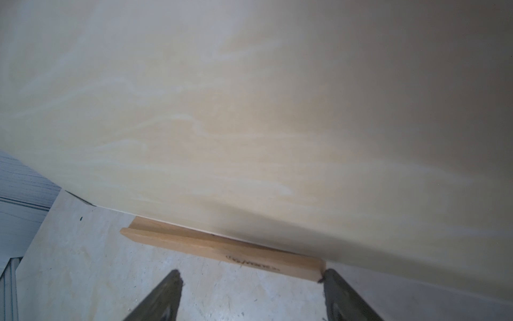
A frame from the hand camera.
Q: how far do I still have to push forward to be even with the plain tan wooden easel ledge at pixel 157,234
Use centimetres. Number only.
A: 6.8
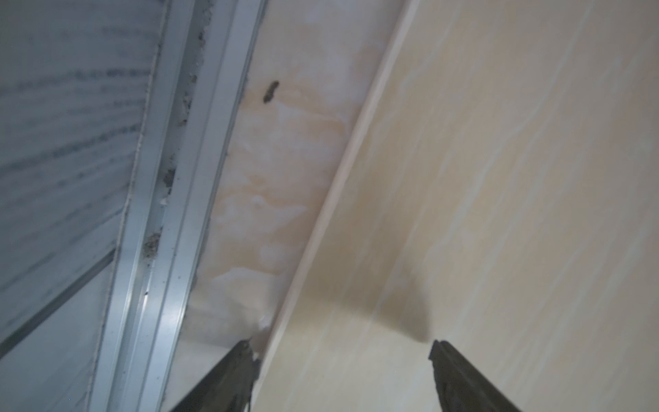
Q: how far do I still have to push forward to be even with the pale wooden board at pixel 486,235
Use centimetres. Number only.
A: 2.2
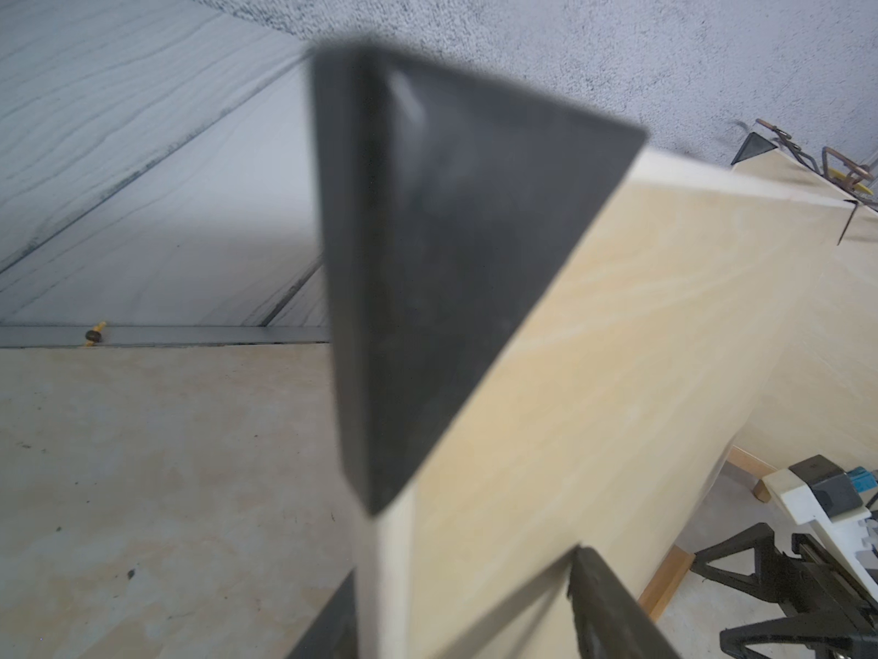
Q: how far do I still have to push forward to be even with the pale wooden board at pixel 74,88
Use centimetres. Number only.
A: 19.2
